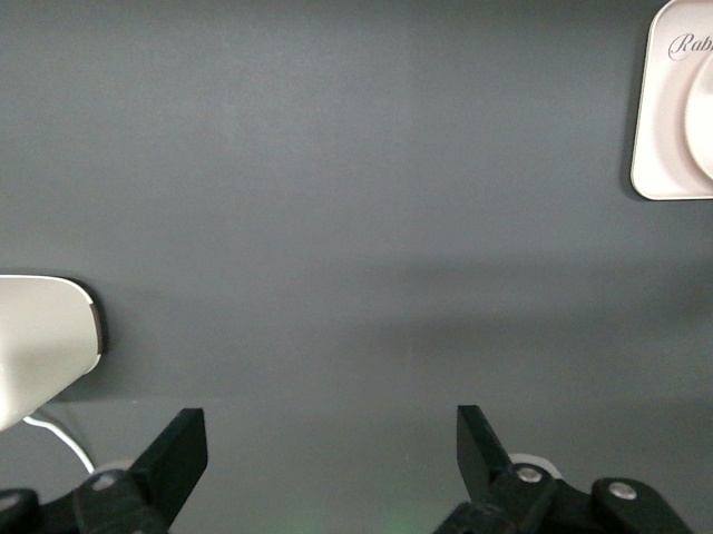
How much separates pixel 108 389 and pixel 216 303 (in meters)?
0.203

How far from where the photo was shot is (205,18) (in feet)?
1.551

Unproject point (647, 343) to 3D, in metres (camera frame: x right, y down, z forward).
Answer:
(0.385, 0.096, 0.572)

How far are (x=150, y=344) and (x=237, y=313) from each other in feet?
0.416

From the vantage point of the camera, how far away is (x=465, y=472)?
141 millimetres

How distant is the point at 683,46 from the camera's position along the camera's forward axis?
481mm

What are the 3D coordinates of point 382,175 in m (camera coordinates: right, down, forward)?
(0.027, -0.116, 0.516)

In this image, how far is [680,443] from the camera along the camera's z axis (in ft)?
2.001

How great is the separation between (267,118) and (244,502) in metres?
0.542

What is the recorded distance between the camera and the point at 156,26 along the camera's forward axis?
1.556 ft

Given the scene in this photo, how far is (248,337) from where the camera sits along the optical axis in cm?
56.9

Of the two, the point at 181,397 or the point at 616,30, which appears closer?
the point at 616,30

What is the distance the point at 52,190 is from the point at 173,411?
322 millimetres

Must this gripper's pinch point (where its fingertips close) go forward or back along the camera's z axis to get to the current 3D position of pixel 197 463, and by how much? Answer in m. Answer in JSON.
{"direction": "back", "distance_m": 0.020}

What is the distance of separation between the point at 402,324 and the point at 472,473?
43.5cm

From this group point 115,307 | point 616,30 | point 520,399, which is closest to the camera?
point 616,30

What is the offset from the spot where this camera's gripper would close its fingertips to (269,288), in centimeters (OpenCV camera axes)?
(-10.6, -4.1, 38.8)

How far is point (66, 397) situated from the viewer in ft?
1.932

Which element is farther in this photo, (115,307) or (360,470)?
(360,470)

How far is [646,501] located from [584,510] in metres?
0.013

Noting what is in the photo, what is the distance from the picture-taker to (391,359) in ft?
1.895

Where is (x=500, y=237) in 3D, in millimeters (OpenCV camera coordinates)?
(175, -43, 536)

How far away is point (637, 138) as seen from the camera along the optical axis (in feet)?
1.654

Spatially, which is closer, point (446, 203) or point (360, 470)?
point (446, 203)

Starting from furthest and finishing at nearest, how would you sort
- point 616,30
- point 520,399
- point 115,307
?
point 520,399
point 115,307
point 616,30

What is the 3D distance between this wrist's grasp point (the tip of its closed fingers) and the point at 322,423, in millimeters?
464

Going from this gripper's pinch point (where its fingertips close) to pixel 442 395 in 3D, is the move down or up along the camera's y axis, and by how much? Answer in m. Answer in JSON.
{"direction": "down", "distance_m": 0.107}
